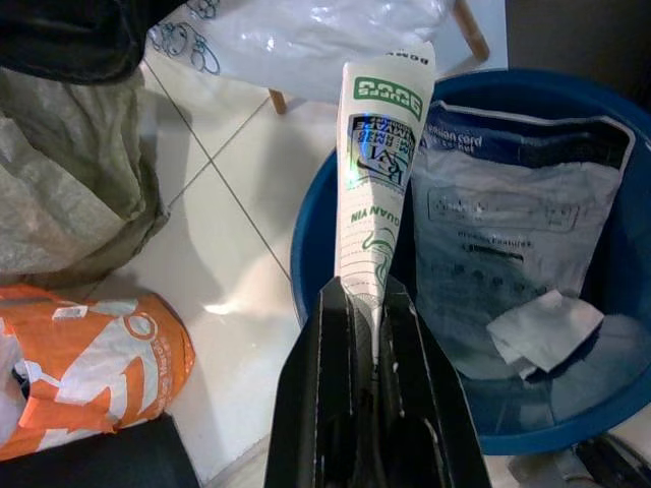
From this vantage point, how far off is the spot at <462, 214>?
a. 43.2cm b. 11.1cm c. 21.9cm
a.
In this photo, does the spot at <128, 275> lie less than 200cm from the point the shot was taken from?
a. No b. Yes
b.
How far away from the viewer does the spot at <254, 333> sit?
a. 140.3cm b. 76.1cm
b.
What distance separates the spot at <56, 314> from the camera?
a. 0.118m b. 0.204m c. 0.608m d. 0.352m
c.
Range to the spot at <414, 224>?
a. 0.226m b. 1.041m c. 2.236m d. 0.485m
d.
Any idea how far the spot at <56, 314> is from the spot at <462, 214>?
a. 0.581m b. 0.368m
a.
